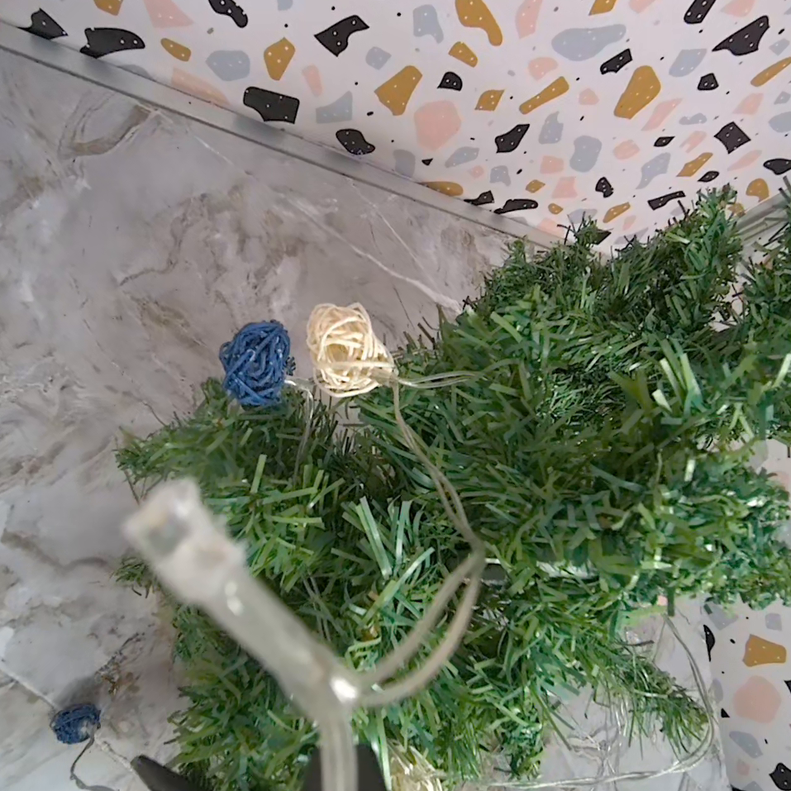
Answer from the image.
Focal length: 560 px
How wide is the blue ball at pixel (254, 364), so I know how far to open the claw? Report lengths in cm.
I'd estimate 2.4cm.
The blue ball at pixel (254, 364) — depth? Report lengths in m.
0.195m from the camera.
